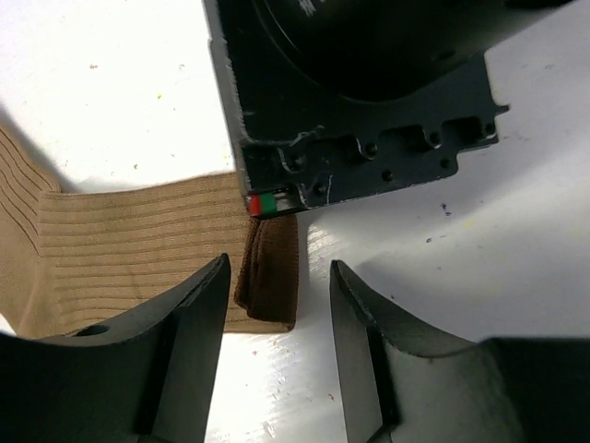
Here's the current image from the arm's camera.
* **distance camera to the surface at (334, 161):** 8.9 centimeters.
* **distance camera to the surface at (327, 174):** 8.8 centimeters.
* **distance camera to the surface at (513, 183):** 16.0 centimeters.
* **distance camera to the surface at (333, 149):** 8.9 centimeters.
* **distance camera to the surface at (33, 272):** 21.8 centimeters.
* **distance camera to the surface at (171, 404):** 8.1 centimeters.
